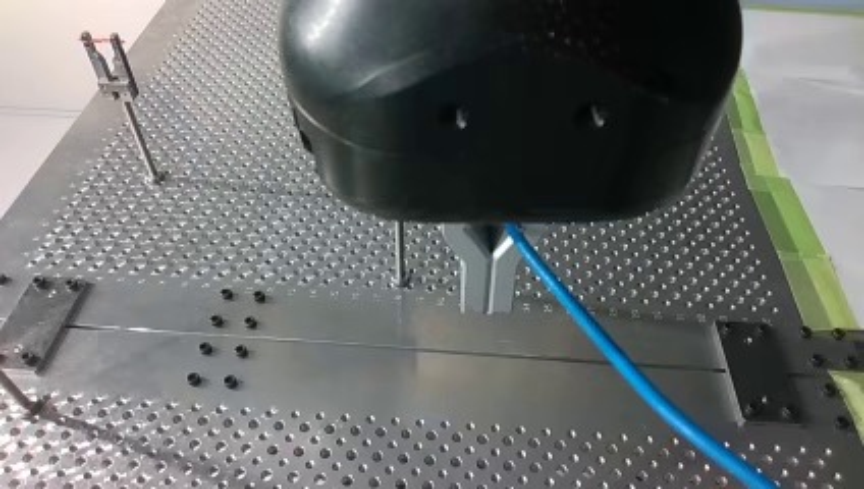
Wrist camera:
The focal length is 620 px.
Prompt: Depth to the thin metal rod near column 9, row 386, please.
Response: roughly 46.5 cm

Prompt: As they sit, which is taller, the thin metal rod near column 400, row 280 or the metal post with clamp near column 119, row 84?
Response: the metal post with clamp

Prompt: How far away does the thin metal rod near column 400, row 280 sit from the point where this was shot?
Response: roughly 58.7 cm

